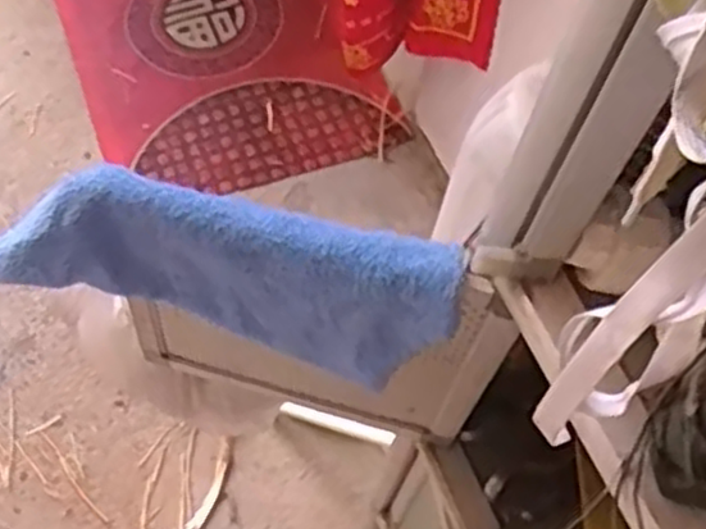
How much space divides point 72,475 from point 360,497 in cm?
45.4

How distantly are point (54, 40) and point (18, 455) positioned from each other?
33.64 inches

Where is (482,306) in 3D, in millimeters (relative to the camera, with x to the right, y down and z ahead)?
(73, 25, 517)

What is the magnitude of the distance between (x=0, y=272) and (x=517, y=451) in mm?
416

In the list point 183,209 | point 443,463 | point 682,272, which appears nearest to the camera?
point 682,272

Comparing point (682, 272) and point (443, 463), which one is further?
point (443, 463)

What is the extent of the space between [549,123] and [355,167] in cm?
128.1

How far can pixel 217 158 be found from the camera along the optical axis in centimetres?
162.4

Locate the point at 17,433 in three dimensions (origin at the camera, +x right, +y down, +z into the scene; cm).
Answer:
(-54.4, 27.4, 131.7)

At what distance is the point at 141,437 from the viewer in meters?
1.351

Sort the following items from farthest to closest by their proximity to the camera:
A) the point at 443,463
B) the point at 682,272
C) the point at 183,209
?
the point at 443,463
the point at 183,209
the point at 682,272

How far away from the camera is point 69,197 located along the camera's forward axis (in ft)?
1.675

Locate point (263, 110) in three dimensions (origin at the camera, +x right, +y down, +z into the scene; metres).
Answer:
(-0.182, -0.302, 1.670)

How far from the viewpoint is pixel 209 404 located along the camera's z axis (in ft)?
2.517

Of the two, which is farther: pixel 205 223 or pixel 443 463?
pixel 443 463

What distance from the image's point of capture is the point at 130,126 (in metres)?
1.621

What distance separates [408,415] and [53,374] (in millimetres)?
876

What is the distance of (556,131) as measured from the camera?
15.09 inches

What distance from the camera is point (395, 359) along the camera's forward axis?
55.2 cm

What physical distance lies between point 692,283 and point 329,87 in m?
1.434

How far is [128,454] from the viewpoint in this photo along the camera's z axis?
133.4 centimetres

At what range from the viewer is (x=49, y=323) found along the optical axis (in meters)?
1.415
